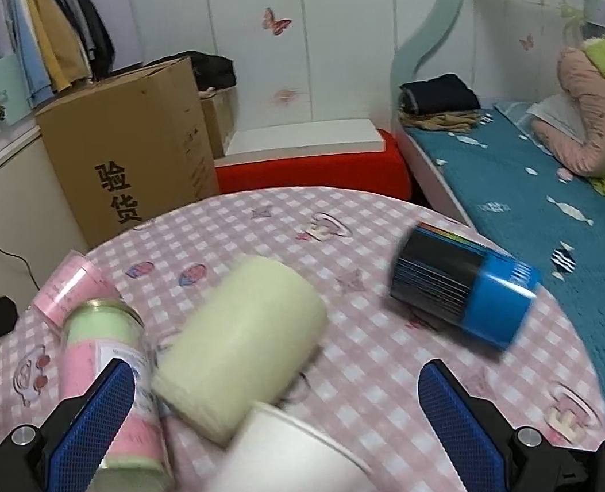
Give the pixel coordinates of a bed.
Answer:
[591, 234]

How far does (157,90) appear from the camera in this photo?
0.81 metres

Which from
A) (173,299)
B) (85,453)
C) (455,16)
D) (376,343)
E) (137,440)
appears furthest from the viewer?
(455,16)

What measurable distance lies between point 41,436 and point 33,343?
304 millimetres

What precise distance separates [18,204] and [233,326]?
0.97 meters

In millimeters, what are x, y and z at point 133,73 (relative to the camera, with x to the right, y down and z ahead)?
(-494, -527, 889)

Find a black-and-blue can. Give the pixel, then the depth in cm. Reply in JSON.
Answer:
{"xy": [465, 292], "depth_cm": 22.1}

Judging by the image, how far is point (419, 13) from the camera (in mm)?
1266

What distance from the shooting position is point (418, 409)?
209mm

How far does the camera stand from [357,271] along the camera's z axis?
322 millimetres

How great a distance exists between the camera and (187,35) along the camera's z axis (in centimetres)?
129.7

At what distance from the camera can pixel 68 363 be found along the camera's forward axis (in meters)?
0.18

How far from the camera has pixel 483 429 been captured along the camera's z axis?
0.237 ft

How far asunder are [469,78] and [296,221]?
1.53 meters

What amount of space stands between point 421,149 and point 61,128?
121.8 centimetres

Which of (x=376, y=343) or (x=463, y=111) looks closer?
(x=376, y=343)

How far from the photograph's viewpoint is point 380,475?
0.580ft

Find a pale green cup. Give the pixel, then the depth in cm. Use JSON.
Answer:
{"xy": [241, 343], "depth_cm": 18.7}

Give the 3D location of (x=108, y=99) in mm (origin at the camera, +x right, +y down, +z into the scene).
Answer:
(-509, -400, 788)

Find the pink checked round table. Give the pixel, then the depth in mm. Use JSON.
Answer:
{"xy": [476, 378], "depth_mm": 220}

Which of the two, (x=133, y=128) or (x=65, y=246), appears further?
(x=65, y=246)
